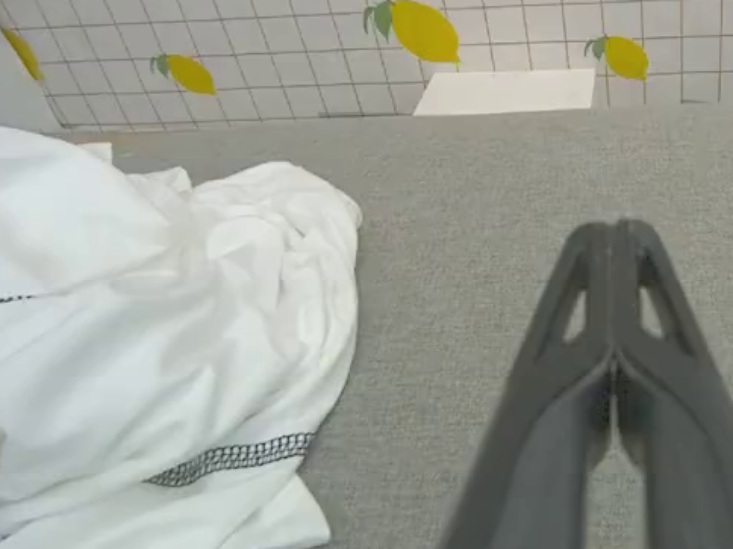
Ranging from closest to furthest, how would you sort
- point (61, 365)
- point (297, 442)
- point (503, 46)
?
point (61, 365)
point (297, 442)
point (503, 46)

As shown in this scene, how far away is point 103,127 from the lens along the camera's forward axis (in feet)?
3.799

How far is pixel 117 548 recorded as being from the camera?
0.251 m

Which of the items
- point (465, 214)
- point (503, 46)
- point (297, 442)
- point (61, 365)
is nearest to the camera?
point (61, 365)

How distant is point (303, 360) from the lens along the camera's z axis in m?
0.289

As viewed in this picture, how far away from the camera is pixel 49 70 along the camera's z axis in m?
1.169

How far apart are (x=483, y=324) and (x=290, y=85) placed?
830 millimetres

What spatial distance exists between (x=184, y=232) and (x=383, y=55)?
2.327 ft

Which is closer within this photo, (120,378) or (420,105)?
(120,378)

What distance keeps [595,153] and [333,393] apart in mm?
192

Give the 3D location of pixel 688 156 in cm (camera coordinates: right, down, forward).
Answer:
(16.4, -6.1, 35.8)

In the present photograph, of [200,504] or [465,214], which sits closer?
[200,504]

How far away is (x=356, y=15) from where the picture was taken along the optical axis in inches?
37.90

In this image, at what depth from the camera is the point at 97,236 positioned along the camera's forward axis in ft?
1.049

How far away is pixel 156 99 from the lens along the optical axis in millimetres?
1153

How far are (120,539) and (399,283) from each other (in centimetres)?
14.2

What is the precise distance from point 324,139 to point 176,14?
664 millimetres

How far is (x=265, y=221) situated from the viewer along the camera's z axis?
1.150 ft

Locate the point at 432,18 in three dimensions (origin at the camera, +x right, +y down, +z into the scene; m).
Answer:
(0.078, -0.326, 0.932)

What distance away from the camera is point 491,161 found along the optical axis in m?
0.402

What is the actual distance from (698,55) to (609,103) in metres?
0.136

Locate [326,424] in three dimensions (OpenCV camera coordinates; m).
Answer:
(-0.013, 0.054, 0.292)
